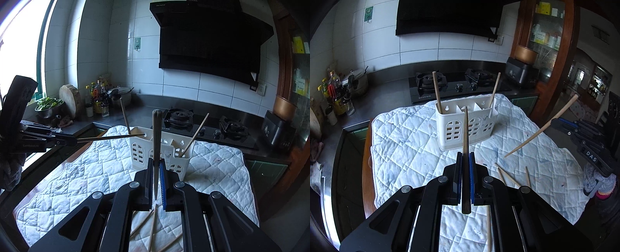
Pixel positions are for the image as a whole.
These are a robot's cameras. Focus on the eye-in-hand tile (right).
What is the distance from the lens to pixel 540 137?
1.554ft

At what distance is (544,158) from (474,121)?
32.6 cm

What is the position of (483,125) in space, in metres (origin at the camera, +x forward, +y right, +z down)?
(0.365, 0.051, -0.002)

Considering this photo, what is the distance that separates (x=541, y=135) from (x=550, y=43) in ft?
3.328

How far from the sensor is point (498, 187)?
0.220ft

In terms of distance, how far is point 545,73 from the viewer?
0.946 meters

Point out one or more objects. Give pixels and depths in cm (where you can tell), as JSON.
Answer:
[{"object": "pot", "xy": [359, 84]}, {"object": "dark chopstick", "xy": [465, 147], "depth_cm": 13.5}, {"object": "gas hob", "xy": [457, 85], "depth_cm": 74.5}, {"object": "white utensil holder", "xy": [482, 119], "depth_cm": 34.3}, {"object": "quilted cloth", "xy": [403, 143], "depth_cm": 37.1}, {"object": "dark appliance", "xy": [521, 73], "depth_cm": 88.8}]

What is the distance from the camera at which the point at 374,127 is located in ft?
1.292

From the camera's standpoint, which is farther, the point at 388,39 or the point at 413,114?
the point at 388,39

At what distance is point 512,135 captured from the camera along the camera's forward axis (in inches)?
18.35

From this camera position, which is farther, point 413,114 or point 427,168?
point 413,114

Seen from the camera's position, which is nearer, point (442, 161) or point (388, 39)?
point (442, 161)

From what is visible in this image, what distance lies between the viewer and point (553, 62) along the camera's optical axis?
2.657 ft

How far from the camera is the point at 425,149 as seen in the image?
1.206 ft

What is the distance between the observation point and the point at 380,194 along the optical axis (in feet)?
0.728

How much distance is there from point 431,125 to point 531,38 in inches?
53.23

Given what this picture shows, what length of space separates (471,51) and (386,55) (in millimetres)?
776

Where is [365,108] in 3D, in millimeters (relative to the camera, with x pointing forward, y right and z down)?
(511, -590, -97)
